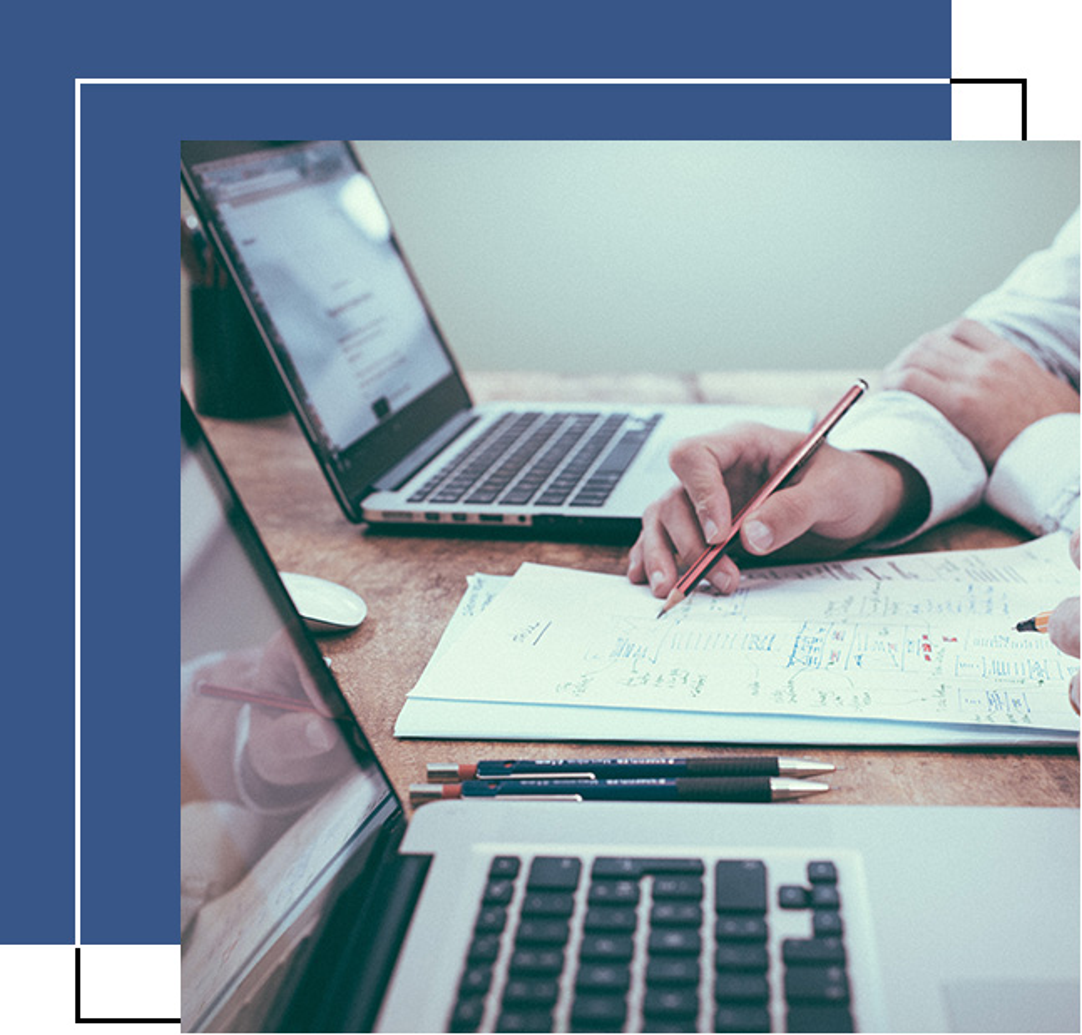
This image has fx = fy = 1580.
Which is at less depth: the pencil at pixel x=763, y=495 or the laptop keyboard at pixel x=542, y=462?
The nearer one is the pencil.
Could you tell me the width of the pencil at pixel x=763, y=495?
It's about 0.6 cm across.
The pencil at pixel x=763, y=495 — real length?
I make the pencil at pixel x=763, y=495 about 15.2 cm.
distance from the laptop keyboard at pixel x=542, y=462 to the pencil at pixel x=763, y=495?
Estimated: 20.0 cm.
